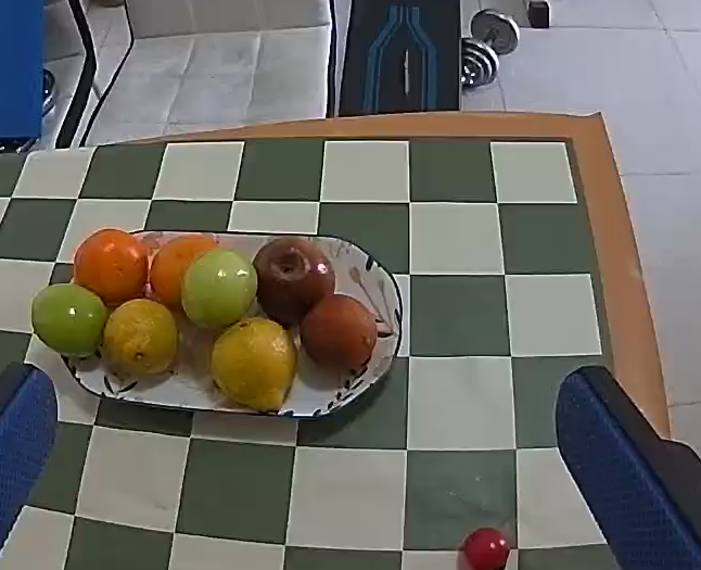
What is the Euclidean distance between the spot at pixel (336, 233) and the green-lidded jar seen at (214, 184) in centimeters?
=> This image doesn't seem to have a green-lidded jar in it.
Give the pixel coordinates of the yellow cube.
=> There isn't a yellow cube in this view.
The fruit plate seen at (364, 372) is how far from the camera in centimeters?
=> The image puts the fruit plate seen at (364, 372) at a depth of 50.4 centimeters.
